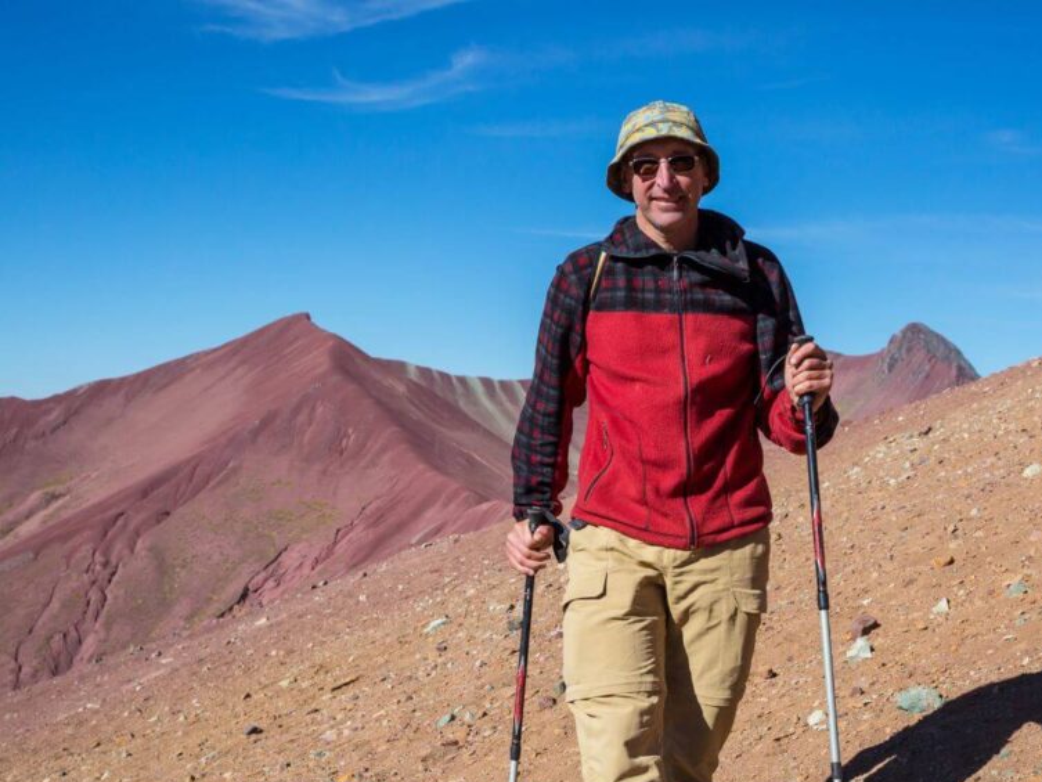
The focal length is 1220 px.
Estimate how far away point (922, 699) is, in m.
5.297
